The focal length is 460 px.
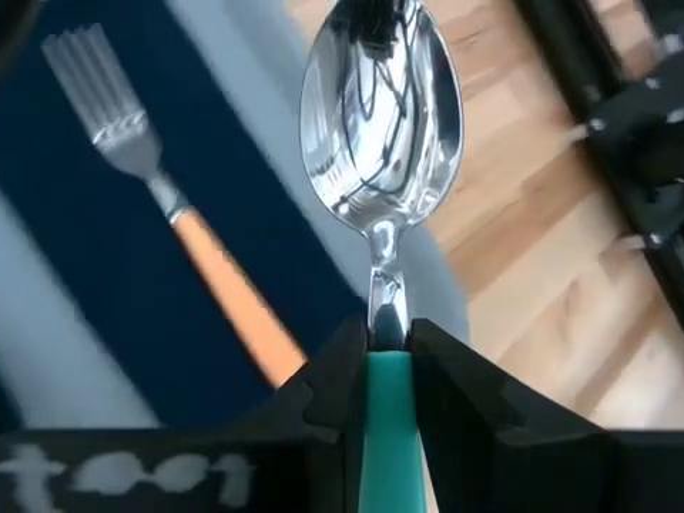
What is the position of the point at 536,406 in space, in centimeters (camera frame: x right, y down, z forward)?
(2.8, 2.1, 6.5)

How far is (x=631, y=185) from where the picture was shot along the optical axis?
387mm

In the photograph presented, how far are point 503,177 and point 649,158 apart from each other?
13.6 cm

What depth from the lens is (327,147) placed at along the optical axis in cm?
11.7

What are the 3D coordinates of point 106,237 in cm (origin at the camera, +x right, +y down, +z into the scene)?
(-10.9, -0.9, 21.4)

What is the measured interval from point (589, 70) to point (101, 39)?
378 millimetres

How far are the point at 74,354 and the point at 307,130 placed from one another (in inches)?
6.22

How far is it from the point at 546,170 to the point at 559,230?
5.0 centimetres

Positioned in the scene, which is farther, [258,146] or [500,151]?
[500,151]

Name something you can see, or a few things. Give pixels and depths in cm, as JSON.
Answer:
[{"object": "orange-handled fork", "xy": [200, 257], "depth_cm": 22.7}, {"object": "teal-handled spoon", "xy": [381, 128], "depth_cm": 11.6}]

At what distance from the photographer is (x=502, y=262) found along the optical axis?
13.08 inches

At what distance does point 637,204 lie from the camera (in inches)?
15.18

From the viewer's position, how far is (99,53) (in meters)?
0.23

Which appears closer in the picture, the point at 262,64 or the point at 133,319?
the point at 133,319

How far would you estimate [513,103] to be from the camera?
371 millimetres

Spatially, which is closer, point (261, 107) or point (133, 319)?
point (133, 319)

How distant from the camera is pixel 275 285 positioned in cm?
24.0

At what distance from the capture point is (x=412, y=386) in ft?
0.31
